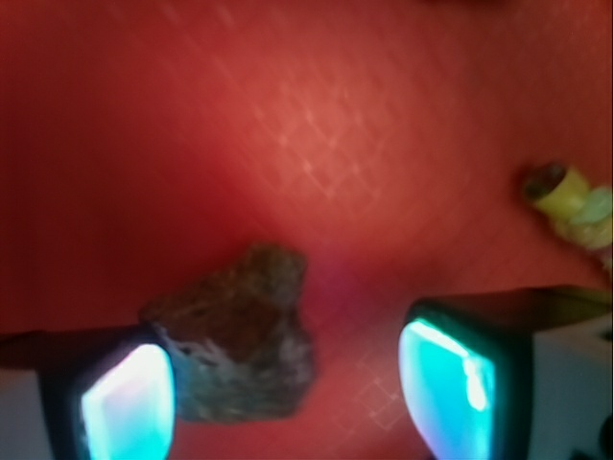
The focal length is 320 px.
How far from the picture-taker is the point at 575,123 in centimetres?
8.0

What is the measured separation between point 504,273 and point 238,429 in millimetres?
85

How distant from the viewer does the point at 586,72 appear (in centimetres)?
7.7

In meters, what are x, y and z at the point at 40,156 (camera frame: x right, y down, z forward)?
(-0.051, -0.016, 0.061)

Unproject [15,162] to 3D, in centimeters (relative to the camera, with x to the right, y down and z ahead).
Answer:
(-5.7, -1.5, 6.0)

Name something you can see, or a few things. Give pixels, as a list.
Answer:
- rock (241, 334)

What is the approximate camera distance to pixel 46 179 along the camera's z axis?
62 mm

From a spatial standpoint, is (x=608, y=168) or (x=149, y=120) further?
(x=608, y=168)

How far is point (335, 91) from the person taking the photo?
68mm

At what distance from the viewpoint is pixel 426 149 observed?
74 millimetres

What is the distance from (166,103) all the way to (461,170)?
0.229 feet

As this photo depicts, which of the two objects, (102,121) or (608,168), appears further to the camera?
(608,168)

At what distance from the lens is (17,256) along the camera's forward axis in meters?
0.064

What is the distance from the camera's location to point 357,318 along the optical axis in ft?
0.267

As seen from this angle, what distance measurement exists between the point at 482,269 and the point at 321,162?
2.12 inches

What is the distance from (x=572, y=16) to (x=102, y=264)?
13.5 centimetres

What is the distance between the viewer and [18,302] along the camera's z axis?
0.217 feet

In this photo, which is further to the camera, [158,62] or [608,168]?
[608,168]
